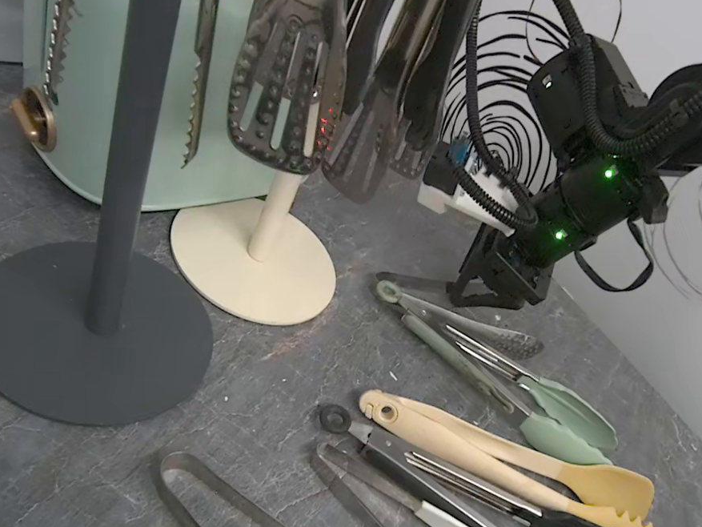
Measured point to point, the cream star-crowned utensil rack seen at x=238, y=268 and the dark grey pole rack seen at x=126, y=112 are 19.0 cm apart.
The camera sees the dark grey pole rack seen at x=126, y=112 at a depth of 26.5 cm.
The spot at pixel x=190, y=433 is at a depth of 33.2 cm.
